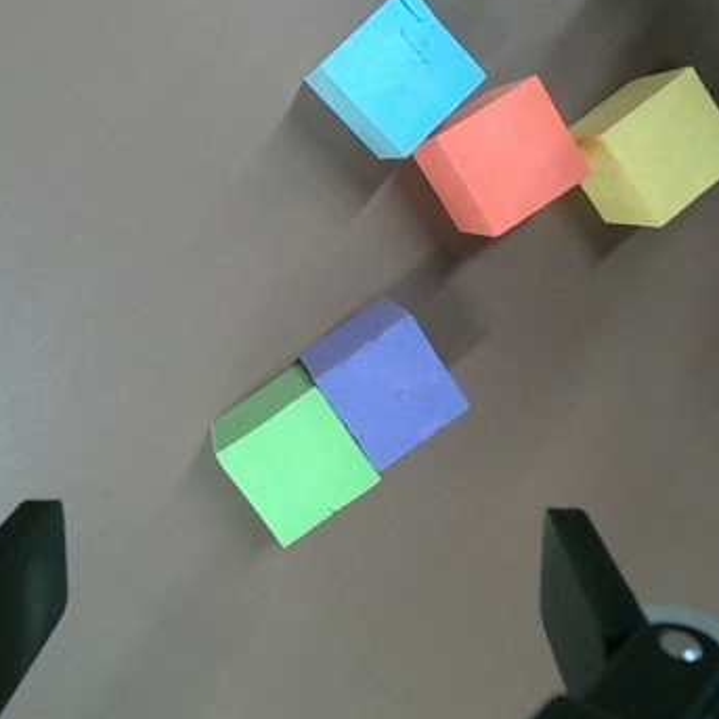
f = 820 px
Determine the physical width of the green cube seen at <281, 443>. 5.8 cm
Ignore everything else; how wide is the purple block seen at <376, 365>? 5.7 cm
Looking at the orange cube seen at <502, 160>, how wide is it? 7.5 cm
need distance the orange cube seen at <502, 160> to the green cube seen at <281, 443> 17.8 cm
